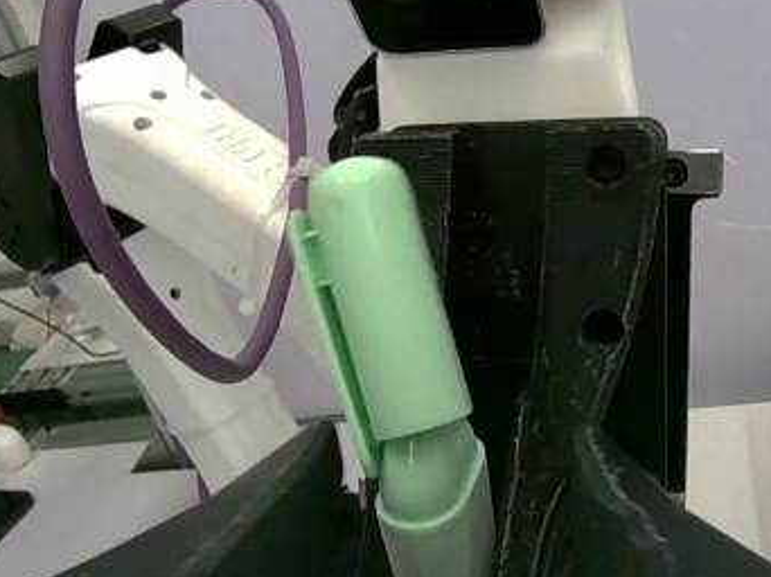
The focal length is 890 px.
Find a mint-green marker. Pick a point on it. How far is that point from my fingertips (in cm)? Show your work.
Where the fingertips would meet: pixel (454, 445), depth ≈ 14.9 cm
Mint-green marker: pixel (359, 244), depth ≈ 11.9 cm
Ahead = object depth - fingertip depth = 11.9 - 14.9 = -3.0 cm
Right of the fingertips ≈ -1.1 cm
Down from the fingertips ≈ -3.0 cm
Straight-line distance = √(ahead² + right² + down²) = √((-3.0)² + (-1.1)² + (-3.0)²) = 4.4 cm
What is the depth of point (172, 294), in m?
0.457
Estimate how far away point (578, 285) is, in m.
0.168
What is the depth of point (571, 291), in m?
0.168
